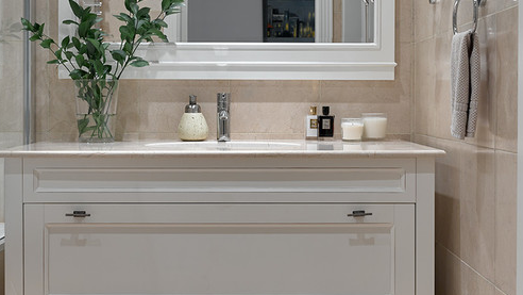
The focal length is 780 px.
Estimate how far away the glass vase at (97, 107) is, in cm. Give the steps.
Edge pixels: (97, 80), (97, 143)
Actual size ≈ 21.0 cm
Size in the image = 143 − 80 = 63 px
Distance = focal length × actual size ÷ size in the image = 780 × 21.0 ÷ 63 = 260.0 cm
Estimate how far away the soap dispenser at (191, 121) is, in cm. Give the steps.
Edge pixels: (193, 94), (193, 142)
Actual size ≈ 16.2 cm
Size in the image = 142 − 94 = 48 px
Distance = focal length × actual size ÷ size in the image = 780 × 16.2 ÷ 48 = 263.2 cm
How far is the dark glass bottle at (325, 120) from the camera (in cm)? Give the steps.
Edge pixels: (326, 106), (326, 138)
Actual size ≈ 11.4 cm
Size in the image = 138 − 106 = 32 px
Distance = focal length × actual size ÷ size in the image = 780 × 11.4 ÷ 32 = 277.9 cm
